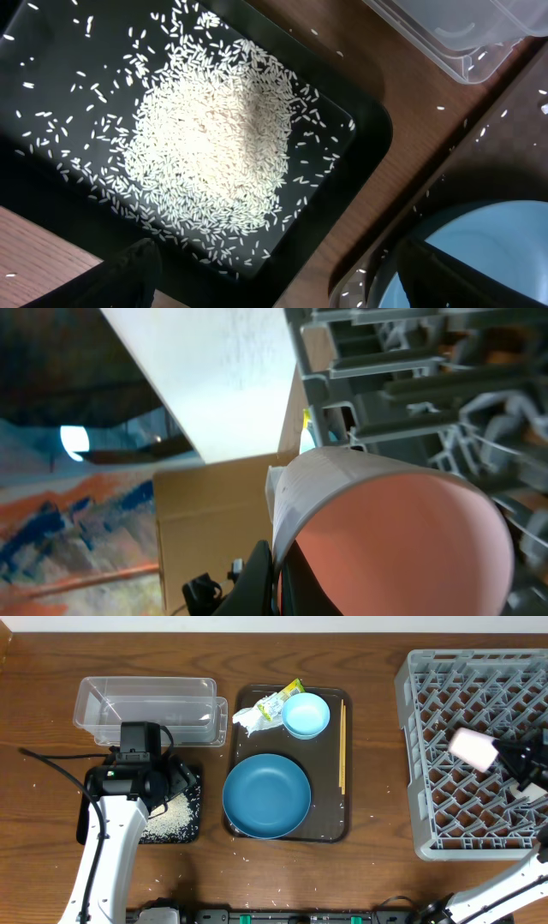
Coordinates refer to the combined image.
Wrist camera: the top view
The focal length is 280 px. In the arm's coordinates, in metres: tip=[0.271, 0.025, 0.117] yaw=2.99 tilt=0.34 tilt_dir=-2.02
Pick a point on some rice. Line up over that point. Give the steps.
Rice: at (214, 146)
Going straight down, the gripper lands at: (258, 176)
Offset right in the image ≈ -0.033 m
Offset up in the image ≈ 0.024 m
Image right, in the arm's axes = (cos(yaw), sin(yaw)) = (cos(2.99), sin(2.99)) = (-0.989, 0.151)
Image up, in the arm's axes = (-sin(yaw), cos(yaw)) = (-0.151, -0.989)
Move = offset right * image right + offset up * image up = -0.033 * (-0.989, 0.151) + 0.024 * (-0.151, -0.989) = (0.029, -0.029) m
Target = tip + move = (0.271, 0.025) + (0.029, -0.029) = (0.300, -0.004) m
Length of the move = sqrt(0.029^2 + (-0.029)^2) = 0.041 m
Lined up before the move (within 0.02 m)? 0.041 >= 0.02, so no
